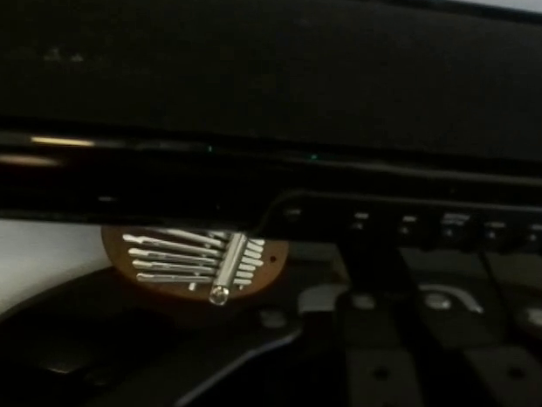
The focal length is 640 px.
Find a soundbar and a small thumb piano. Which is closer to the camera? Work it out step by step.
Soundbar: pixel (177, 54), depth ~ 15.5 cm
Small thumb piano: pixel (196, 266), depth ~ 22.9 cm
Depths: 15.5 < 22.9
Closer: soundbar
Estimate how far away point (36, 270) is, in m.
0.26
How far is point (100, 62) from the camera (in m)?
0.15
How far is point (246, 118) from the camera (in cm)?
15.3
